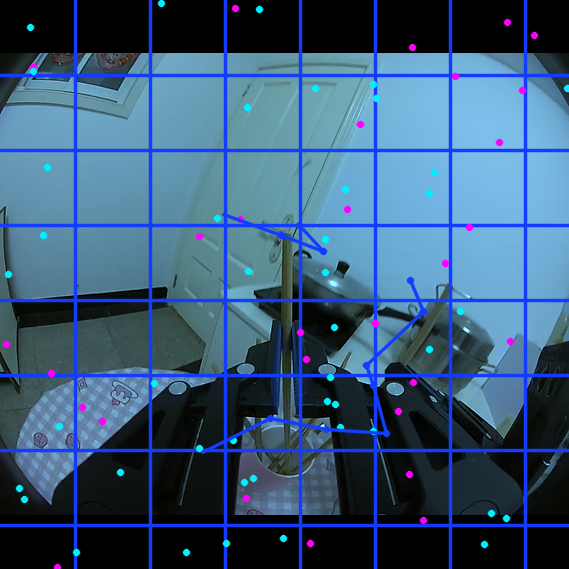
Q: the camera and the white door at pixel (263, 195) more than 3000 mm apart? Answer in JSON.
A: {"result": false}
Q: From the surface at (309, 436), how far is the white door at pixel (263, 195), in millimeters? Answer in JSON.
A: {"result_mm": 1070}
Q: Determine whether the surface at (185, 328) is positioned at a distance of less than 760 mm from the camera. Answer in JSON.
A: {"result": false}
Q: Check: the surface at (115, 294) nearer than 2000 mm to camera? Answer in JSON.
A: {"result": true}
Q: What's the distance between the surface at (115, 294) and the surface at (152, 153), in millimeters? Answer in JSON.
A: {"result_mm": 1009}
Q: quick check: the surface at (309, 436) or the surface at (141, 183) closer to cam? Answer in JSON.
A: {"result": "surface at (309, 436)"}
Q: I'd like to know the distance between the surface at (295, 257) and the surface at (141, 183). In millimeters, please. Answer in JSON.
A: {"result_mm": 1132}
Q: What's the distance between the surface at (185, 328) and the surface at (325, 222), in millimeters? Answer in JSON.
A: {"result_mm": 1234}
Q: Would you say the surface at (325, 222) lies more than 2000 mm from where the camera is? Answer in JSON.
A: {"result": false}
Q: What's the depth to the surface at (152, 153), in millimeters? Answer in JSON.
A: {"result_mm": 1026}
